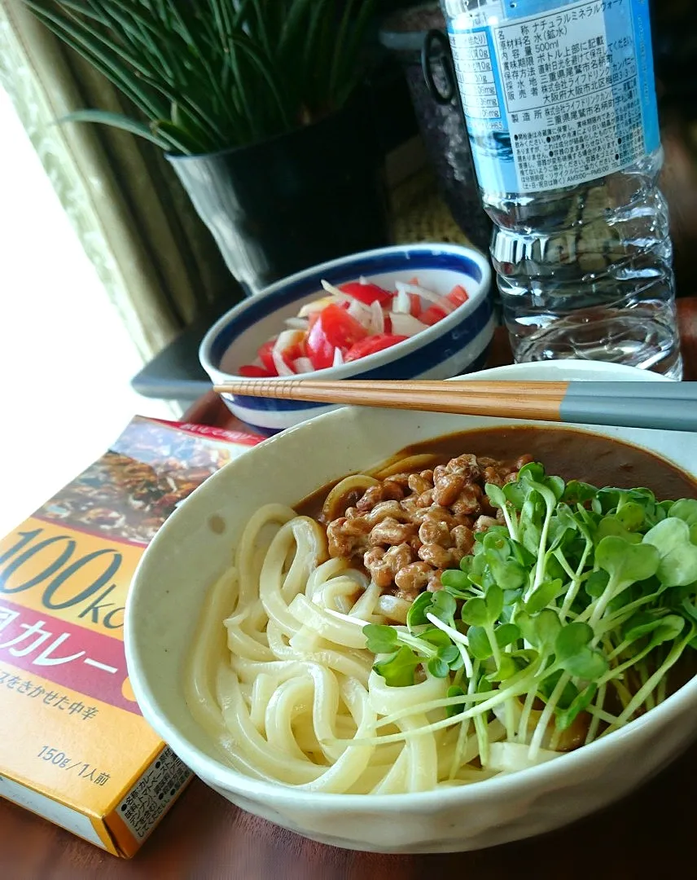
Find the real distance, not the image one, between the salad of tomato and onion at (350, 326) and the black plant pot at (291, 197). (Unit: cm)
About 10.0 cm.
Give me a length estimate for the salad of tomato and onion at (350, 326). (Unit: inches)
Estimated 4.6 in.
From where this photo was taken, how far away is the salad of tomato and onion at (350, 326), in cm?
About 58.5 cm from the camera.
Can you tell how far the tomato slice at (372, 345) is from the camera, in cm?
56.1 cm or so.
